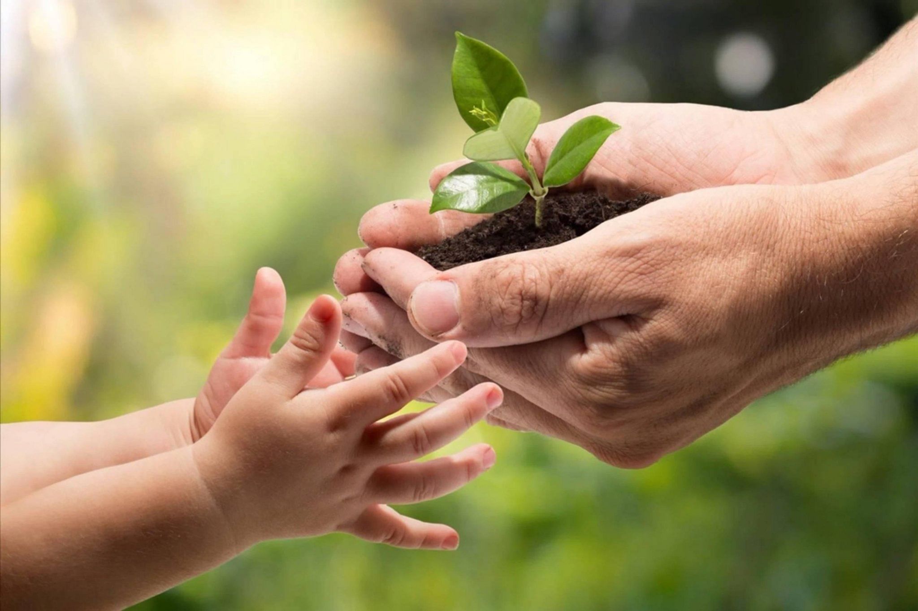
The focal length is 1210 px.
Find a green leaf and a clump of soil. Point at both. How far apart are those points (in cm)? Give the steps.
Green leaf: at (479, 189), depth ≈ 40.0 cm
Clump of soil: at (525, 231), depth ≈ 41.8 cm
Offset across the image ≈ 2.1 cm
Depth offset = 41.8 - 40.0 = 1.8 cm
Distance = sqrt(offset across the image^2 + depth offset^2) = sqrt(2.1^2 + 1.8^2) = 2.8 cm
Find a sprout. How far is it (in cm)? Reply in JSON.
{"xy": [506, 136], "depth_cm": 39.5}
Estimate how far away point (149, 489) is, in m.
0.41
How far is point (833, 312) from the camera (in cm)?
40.5
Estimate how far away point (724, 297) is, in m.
0.39
